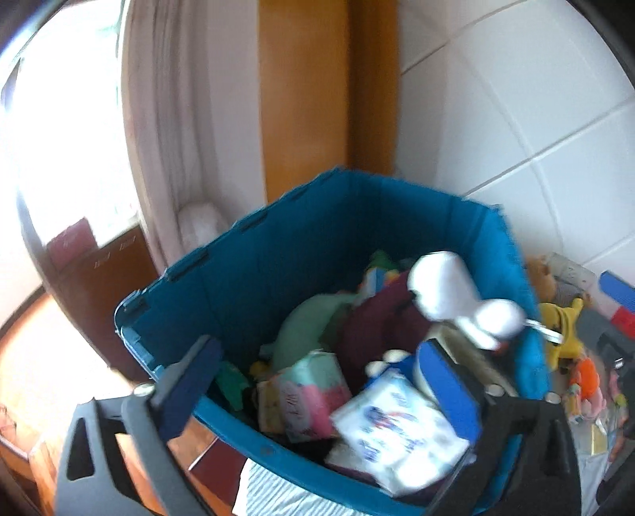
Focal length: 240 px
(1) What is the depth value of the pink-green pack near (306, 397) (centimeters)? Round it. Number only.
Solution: 20
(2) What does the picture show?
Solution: A blue plastic bin filled with soft toys and small packages sits in a room, with gripper jaws in front of it.
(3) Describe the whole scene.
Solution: A large blue bin holding plush toys and packets stands near a wall with white panels, with more colourful toys to its right. Behind it are an orange-brown wooden panel and a pale curtain beside a bright window. Dark gripper jaws with blue pads reach in from the bottom of the view.
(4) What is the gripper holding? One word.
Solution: Nothing
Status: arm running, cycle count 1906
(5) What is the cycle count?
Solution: 1906 cycles
